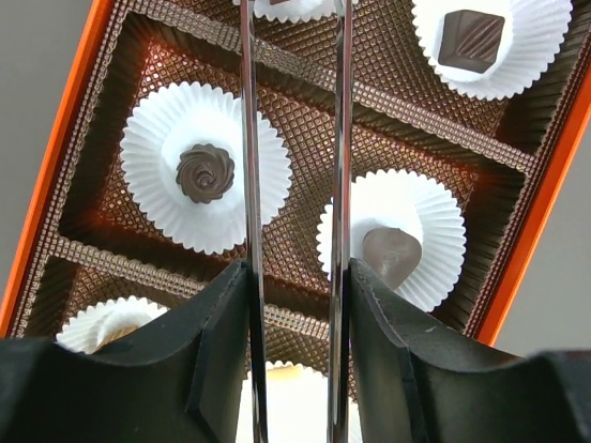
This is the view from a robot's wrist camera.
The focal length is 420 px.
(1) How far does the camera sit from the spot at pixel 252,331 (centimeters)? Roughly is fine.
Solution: ~14 centimeters.
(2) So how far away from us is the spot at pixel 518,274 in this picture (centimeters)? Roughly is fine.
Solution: ~19 centimeters.
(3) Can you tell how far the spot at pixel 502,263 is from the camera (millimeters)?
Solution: ~193 millimeters.
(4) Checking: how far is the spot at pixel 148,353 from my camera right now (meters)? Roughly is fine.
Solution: ~0.07 meters.
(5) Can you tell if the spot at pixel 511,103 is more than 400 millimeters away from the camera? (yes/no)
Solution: No.
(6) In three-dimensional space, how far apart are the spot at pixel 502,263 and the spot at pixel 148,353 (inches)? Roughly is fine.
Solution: ~7 inches.
